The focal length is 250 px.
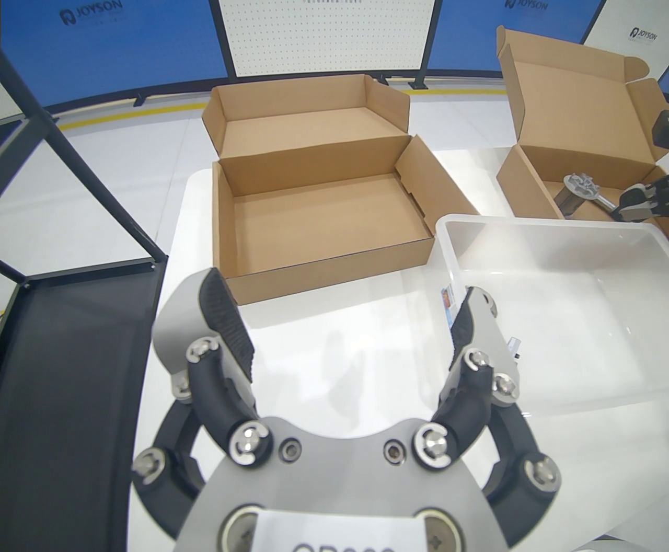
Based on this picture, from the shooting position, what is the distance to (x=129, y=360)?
0.364 meters

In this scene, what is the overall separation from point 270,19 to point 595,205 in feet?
6.193

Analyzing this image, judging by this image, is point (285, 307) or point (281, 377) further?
point (285, 307)

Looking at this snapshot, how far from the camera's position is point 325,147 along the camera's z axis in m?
0.388

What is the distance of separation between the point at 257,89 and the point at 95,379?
56.8 centimetres

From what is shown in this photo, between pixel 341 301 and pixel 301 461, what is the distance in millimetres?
266

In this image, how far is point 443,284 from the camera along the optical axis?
0.257m

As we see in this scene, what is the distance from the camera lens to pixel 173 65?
152.7 centimetres

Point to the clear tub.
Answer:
(543, 225)

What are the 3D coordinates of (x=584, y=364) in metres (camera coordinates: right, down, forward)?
(0.316, 0.106, 0.284)

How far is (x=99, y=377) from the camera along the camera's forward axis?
34.9 centimetres

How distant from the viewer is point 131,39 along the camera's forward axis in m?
1.350

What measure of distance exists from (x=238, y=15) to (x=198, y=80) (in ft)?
1.623

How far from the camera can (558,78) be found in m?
0.434

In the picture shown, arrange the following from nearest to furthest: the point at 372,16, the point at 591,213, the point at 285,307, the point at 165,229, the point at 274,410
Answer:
the point at 274,410, the point at 285,307, the point at 591,213, the point at 165,229, the point at 372,16

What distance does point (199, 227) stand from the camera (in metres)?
0.392

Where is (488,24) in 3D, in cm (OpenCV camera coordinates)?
(119.6, -187.6, 165.4)

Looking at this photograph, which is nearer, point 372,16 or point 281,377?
point 281,377
